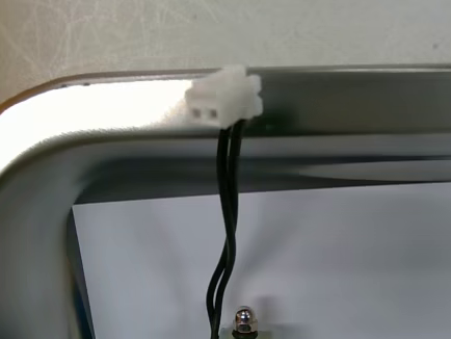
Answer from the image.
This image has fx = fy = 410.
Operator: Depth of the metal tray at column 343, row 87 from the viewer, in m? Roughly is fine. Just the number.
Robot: 0.07
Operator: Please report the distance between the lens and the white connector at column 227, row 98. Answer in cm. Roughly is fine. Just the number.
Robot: 7
